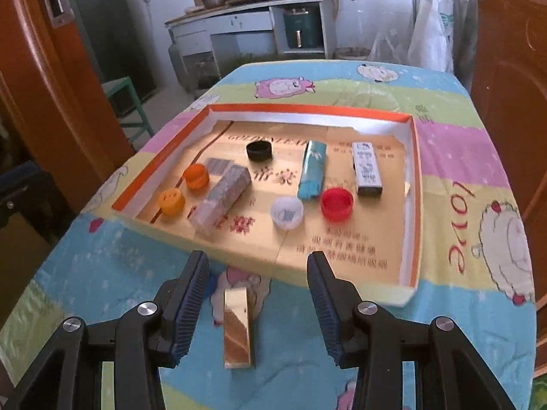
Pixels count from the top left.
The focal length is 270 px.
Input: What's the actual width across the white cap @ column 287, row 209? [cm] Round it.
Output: 3 centimeters.
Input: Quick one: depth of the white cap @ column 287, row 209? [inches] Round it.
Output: 9 inches.
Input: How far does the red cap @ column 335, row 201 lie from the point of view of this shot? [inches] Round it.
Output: 9 inches.
